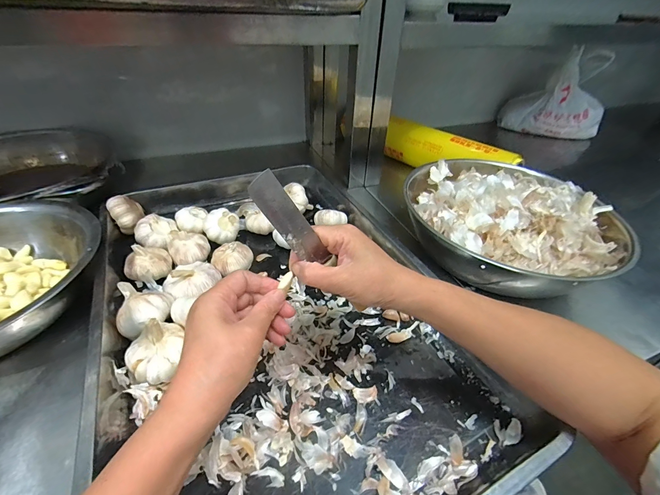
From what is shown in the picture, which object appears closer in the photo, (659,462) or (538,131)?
(659,462)

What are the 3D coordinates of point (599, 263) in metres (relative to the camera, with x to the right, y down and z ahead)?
(0.370, 0.022, 0.421)

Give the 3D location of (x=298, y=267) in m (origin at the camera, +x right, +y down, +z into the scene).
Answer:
(-0.030, 0.019, 0.283)

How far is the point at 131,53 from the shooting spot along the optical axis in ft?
3.172

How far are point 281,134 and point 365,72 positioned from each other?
75.2 cm

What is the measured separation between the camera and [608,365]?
246 millimetres

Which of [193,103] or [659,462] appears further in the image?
[193,103]

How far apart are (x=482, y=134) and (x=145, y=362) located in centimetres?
122.3

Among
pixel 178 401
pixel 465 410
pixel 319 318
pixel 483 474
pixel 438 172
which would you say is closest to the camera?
pixel 178 401

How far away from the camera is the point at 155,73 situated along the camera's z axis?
102.4 cm

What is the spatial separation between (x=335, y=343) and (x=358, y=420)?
9.1cm

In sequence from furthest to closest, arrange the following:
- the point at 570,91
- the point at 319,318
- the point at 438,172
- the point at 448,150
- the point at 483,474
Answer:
the point at 570,91 → the point at 448,150 → the point at 438,172 → the point at 319,318 → the point at 483,474

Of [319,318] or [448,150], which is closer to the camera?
[319,318]

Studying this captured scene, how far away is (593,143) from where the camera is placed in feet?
3.418

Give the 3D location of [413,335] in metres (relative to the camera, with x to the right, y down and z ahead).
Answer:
(0.105, 0.110, 0.383)

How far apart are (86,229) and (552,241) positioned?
0.635 meters

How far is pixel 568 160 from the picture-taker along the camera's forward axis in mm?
1082

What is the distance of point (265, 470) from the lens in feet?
0.889

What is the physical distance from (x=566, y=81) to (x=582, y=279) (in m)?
0.965

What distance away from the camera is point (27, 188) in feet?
2.044

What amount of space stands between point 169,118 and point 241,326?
1.098m

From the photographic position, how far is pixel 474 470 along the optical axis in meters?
0.273

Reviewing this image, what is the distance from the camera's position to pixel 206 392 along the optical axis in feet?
0.658
